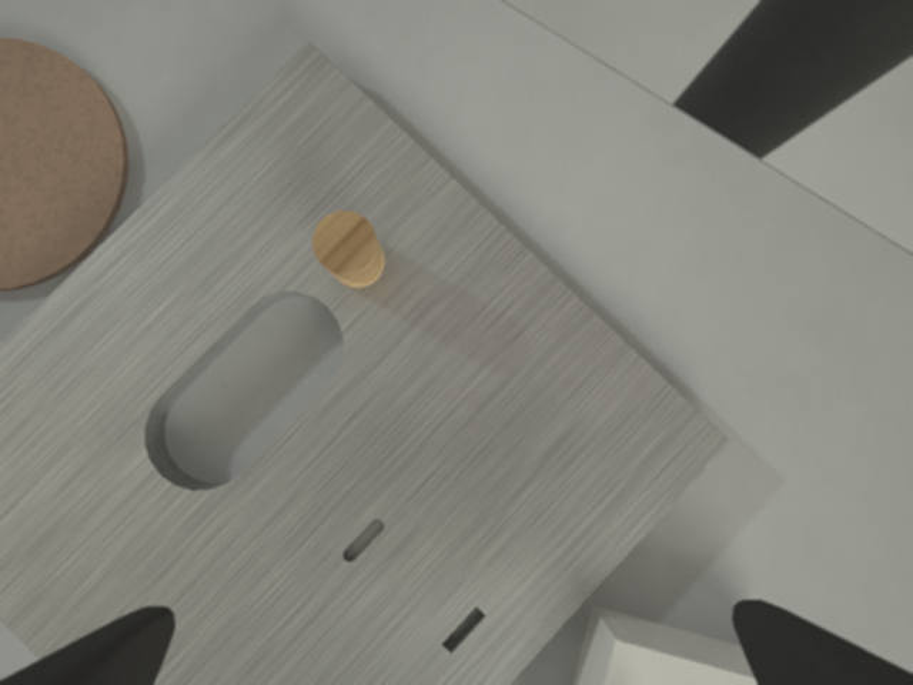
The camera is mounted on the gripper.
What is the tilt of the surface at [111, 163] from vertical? 90 degrees
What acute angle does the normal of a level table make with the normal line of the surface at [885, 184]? 0 degrees
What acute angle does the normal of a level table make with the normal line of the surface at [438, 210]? 0 degrees
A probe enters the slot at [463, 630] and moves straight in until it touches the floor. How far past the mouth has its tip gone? 0.9 centimetres
